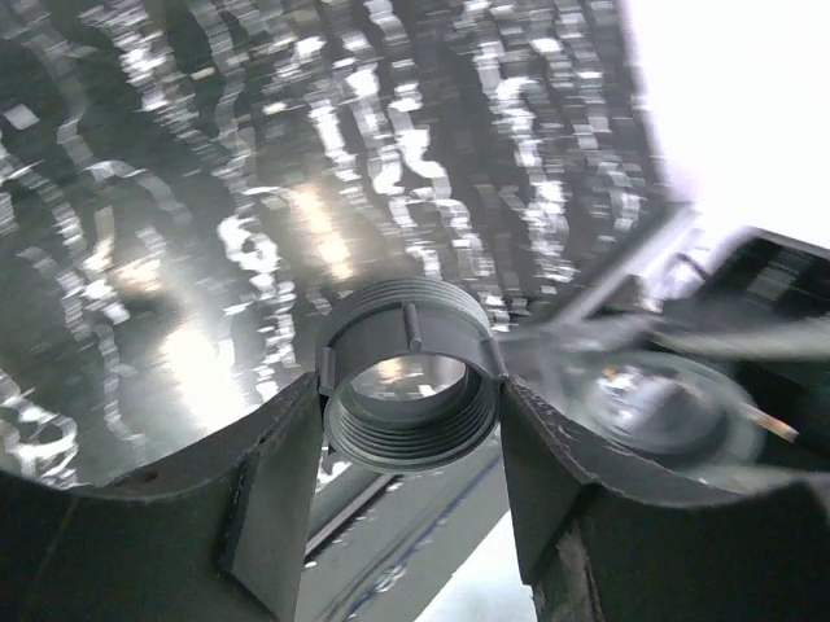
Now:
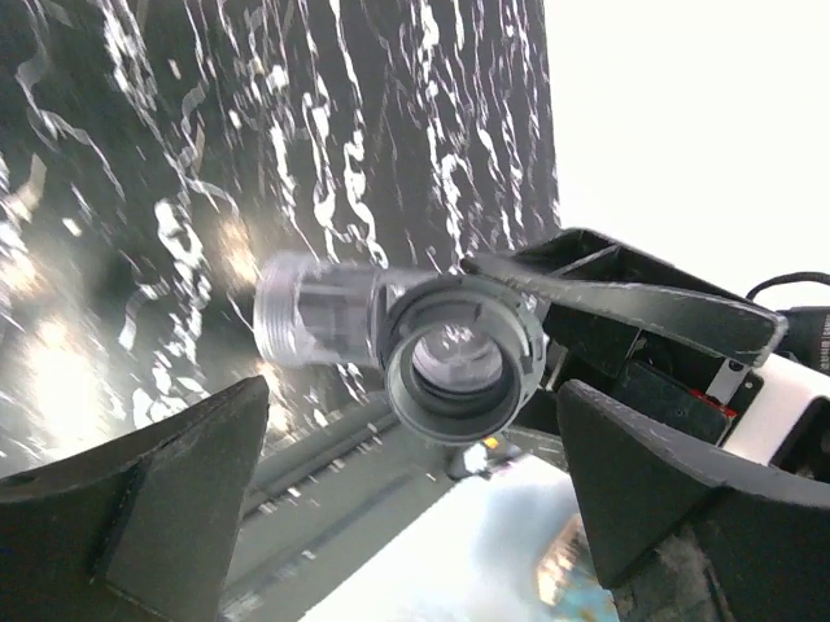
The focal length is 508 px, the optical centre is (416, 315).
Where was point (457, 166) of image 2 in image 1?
[521, 87]
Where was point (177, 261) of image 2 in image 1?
[251, 273]
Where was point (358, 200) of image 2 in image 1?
[423, 155]
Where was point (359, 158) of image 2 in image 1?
[413, 110]
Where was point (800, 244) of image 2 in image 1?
out of view
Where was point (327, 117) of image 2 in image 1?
[369, 75]
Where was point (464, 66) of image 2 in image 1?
out of view
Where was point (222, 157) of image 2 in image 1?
[275, 150]
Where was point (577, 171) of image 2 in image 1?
[663, 50]
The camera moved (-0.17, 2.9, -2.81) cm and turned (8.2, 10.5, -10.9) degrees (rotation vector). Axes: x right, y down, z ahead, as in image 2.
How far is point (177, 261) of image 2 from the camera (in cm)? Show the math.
Same point in image 1: (251, 273)
Lens distortion: small
Without the rotation = (251, 273) rotated by (-8.2, -10.5, 10.9) degrees = (147, 303)
Disparity in y = 303 - 261 = 42 px
Pixels from centre = 303 - 315 = -12 px
Depth = (focal length · move down - pixels from centre · move ahead) / disparity = (508 · 2.9 - (-12) · (-2.81)) / 42 = (1473.2 - 33.72) / 42 = 1439.48 / 42 = 34.3 cm
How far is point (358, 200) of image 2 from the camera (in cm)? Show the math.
Same point in image 1: (423, 155)
Lens distortion: small
Without the rotation = (423, 155) rotated by (-8.2, -10.5, 10.9) degrees = (354, 226)
Disparity in y = 226 - 200 = 26 px
Pixels from centre = 226 - 315 = -89 px
Depth = (focal length · move down - pixels from centre · move ahead) / disparity = (508 · 2.9 - (-89) · (-2.81)) / 26 = (1473.2 - 250.09) / 26 = 1223.11 / 26 = 47.0 cm
